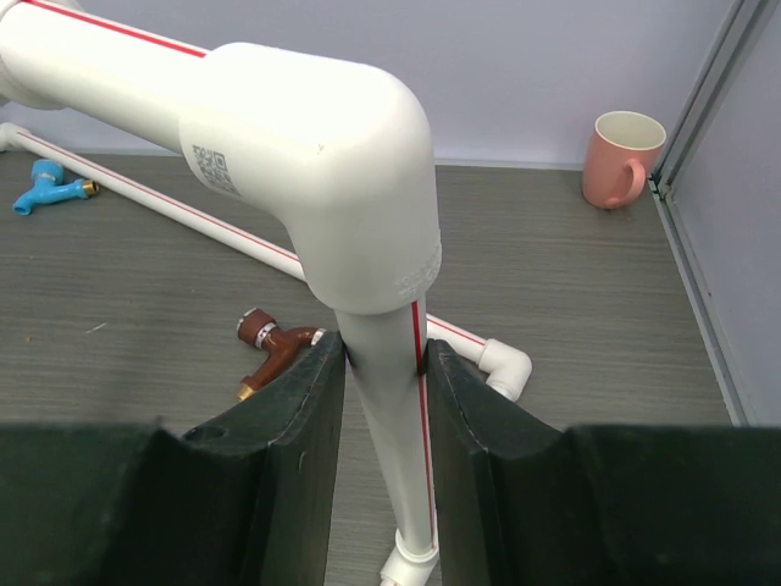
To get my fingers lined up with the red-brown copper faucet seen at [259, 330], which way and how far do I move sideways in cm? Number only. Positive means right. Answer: -13.6
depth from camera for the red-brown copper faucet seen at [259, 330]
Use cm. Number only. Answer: 49.4
